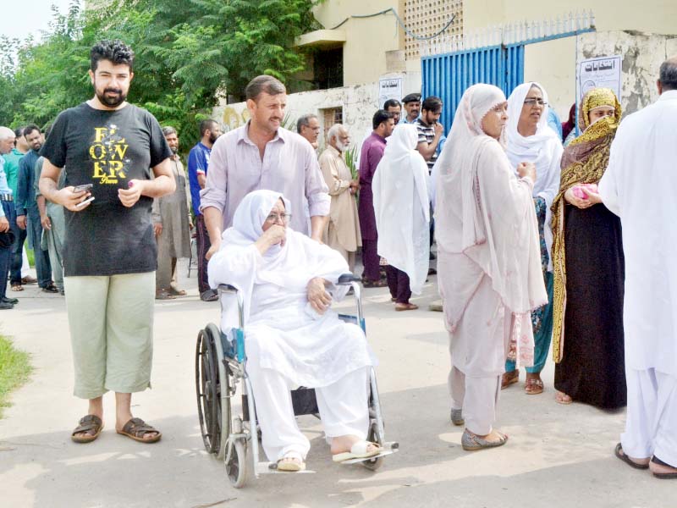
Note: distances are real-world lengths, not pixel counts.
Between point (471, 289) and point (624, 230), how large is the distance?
81 centimetres

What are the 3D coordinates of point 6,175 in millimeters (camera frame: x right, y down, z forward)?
(-4206, -991, 10602)

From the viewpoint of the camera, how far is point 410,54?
16.0m

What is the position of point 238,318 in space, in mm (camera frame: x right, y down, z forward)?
(-487, 314, 4062)

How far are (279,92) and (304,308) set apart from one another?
1.23 m

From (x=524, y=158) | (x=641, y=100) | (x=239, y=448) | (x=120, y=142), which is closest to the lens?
(x=239, y=448)

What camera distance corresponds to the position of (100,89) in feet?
14.6

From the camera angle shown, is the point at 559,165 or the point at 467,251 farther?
the point at 559,165

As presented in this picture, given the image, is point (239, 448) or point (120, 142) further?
point (120, 142)

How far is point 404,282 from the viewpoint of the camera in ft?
27.3

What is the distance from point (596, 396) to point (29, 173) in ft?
24.6

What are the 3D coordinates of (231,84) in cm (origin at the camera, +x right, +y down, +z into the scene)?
(-236, -373, 1842)

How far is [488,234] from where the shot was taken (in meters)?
4.26

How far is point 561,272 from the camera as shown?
509 centimetres

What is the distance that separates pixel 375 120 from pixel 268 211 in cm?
523

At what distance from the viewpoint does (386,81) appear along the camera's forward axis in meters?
12.1

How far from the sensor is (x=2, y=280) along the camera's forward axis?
9.02 m

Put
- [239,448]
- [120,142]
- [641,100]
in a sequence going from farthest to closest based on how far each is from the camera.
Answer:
[641,100] → [120,142] → [239,448]

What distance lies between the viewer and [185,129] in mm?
18328

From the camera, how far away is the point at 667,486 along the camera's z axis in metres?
3.79

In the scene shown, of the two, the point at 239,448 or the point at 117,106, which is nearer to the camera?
the point at 239,448

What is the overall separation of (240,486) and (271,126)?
77.2 inches

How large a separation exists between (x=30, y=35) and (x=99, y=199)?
116ft
